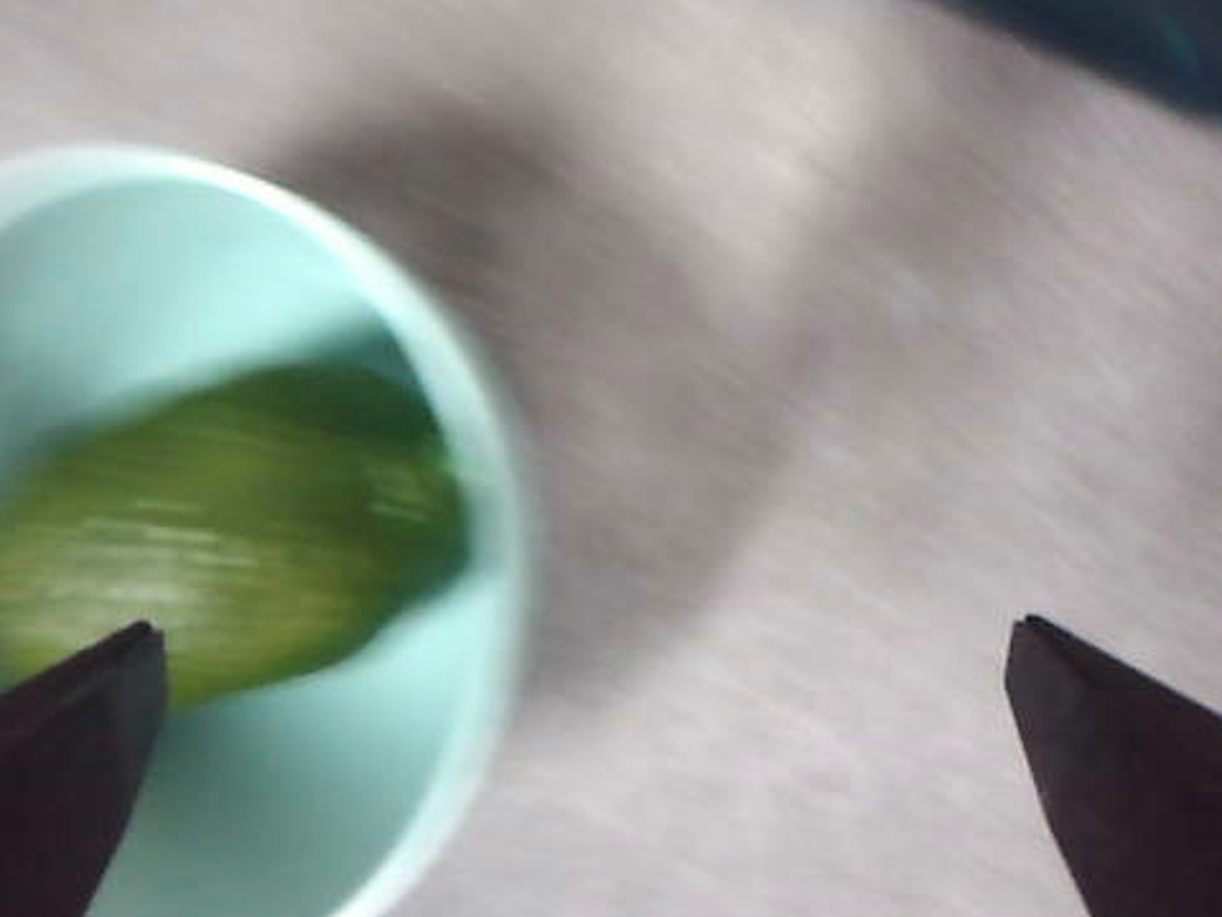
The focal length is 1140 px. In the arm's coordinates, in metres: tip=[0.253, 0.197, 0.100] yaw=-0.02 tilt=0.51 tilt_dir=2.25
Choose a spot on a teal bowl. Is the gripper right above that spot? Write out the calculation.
Teal bowl: pixel (75, 284)
Where the gripper would land: (739, 561)
Offset right in the image ≈ -0.103 m
Offset up in the image ≈ 0.045 m
Image right, in the arm's axes = (cos(yaw), sin(yaw)) = (cos(-0.02), sin(-0.02)) = (1.000, -0.020)
Image up, in the arm's axes = (-sin(yaw), cos(yaw)) = (0.020, 1.000)
Move = offset right * image right + offset up * image up = -0.103 * (1.000, -0.020) + 0.045 * (0.020, 1.000) = (-0.102, 0.047) m
New position = tip + move = (0.253, 0.197) + (-0.102, 0.047) = (0.151, 0.244) m
Length of the move = sqrt((-0.102)^2 + 0.047^2) = 0.112 m
Lined up (within 0.02 m)? 0.112 >= 0.02, so no
